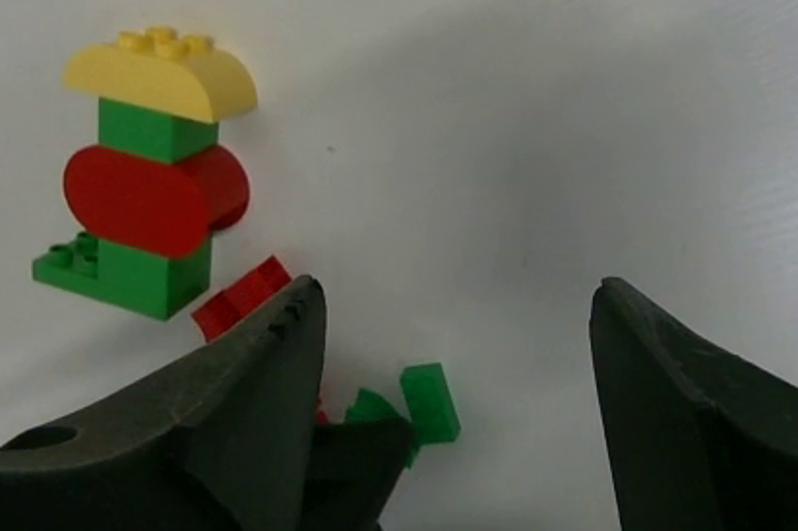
[request] The green brick at (140, 130): how far in front of the fingers, along the direction the hand points?
[reply] 11.5 centimetres
[request] The green brick at (140, 130): left or right of the hand?
[reply] left
